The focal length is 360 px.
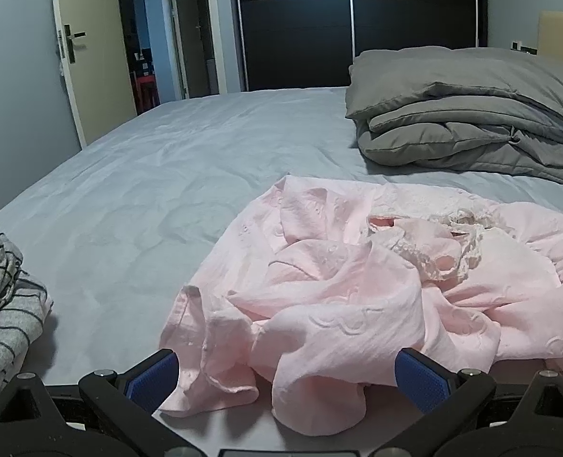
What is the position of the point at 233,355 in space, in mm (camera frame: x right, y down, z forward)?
(-30, 79, 212)

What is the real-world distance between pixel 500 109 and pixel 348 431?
2.317 ft

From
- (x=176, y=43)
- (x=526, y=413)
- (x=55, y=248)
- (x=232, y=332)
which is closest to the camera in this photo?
(x=526, y=413)

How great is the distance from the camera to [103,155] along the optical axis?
0.950 metres

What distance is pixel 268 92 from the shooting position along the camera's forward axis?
1.494 meters

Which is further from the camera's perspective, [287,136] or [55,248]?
[287,136]

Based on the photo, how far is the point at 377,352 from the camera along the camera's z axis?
0.180 meters

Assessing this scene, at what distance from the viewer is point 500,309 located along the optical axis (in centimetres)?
25.1

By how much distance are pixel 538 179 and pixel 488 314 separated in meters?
0.548

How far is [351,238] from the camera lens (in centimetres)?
36.7

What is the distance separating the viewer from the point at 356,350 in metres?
0.180

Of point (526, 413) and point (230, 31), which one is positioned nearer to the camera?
point (526, 413)

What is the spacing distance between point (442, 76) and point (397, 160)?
25.4cm

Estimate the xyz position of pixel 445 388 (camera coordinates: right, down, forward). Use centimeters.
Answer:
(5.0, 4.7, 9.2)

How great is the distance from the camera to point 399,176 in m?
0.627

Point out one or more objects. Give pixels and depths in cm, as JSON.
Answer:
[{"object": "crumpled pink garment", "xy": [383, 283], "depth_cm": 21.9}, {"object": "grey bed sheet", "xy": [143, 197], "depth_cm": 62.8}]

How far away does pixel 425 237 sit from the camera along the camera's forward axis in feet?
1.045

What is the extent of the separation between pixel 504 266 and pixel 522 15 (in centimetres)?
222.6
